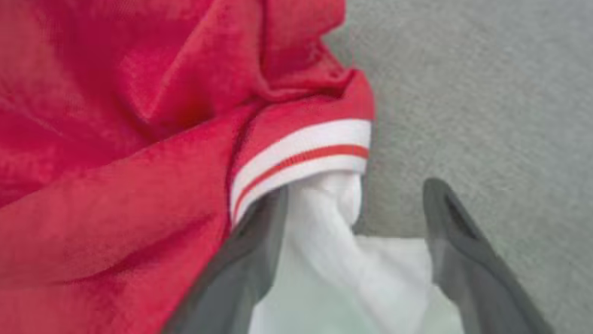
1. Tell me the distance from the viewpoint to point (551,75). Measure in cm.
15.9 cm
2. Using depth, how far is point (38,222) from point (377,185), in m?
0.104 m
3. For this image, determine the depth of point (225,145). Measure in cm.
11.3 cm
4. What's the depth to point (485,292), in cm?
6.8 cm
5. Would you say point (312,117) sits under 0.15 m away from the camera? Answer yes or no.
yes
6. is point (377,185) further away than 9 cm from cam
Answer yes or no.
yes
